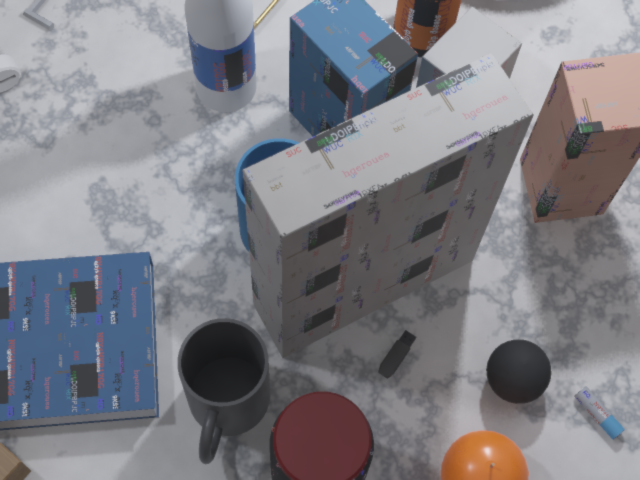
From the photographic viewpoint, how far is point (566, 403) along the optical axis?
1024mm

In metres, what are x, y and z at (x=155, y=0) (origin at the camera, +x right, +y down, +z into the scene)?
(-0.168, -0.244, 1.171)

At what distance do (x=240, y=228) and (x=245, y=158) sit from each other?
0.286 feet

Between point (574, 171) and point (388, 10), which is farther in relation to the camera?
point (388, 10)

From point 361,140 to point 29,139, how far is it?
1.443 feet

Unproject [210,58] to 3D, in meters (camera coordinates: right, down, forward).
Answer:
(-0.098, -0.163, 1.034)

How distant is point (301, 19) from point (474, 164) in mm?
228

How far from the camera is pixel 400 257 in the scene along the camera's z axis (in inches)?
37.20

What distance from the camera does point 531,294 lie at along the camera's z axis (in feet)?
3.485

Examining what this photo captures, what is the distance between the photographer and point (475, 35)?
1051 millimetres

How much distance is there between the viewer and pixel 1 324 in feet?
3.291

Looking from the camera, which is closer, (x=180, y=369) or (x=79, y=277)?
(x=180, y=369)

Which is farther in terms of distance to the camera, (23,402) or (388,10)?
(388,10)

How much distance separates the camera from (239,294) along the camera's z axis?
1054 millimetres

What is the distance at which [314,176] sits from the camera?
2.574 ft

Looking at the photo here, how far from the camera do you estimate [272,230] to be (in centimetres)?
78.5

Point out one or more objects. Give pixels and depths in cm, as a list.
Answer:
- box (380, 202): 80.5 cm
- USB stick (396, 355): 102.9 cm

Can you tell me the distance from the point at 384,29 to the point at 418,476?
15.14 inches
